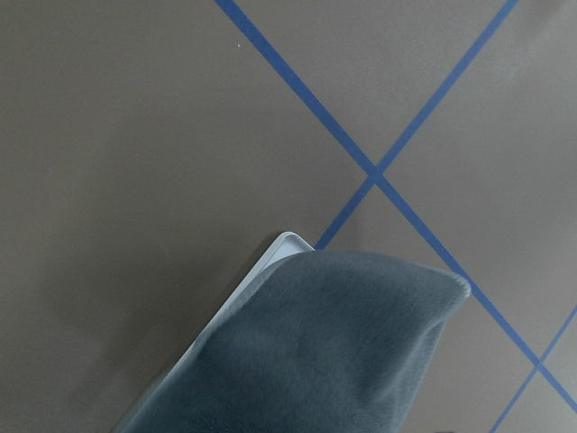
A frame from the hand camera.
lens-to-spot at <484, 165> distance (cm)	42.9
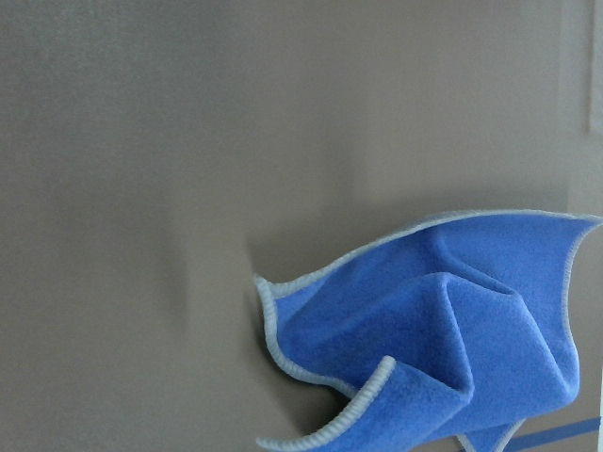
lens-to-spot at <434, 362> distance (cm)	21.3
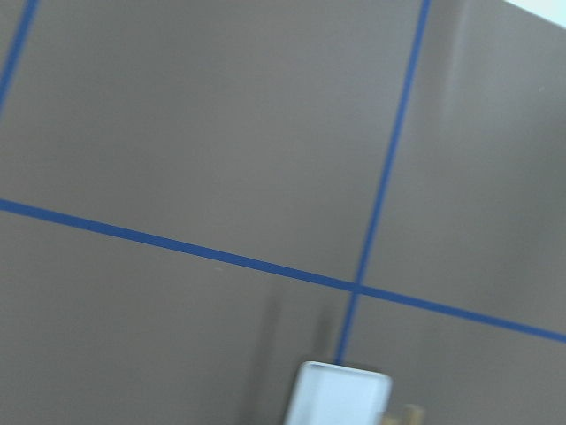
lens-to-spot at <17, 336> distance (cm)	37.8
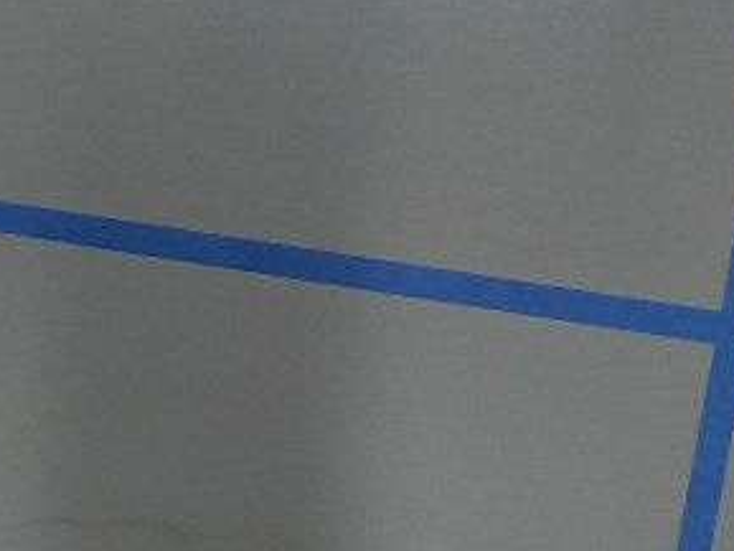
lens-to-spot at <191, 262> distance (cm)	36.8
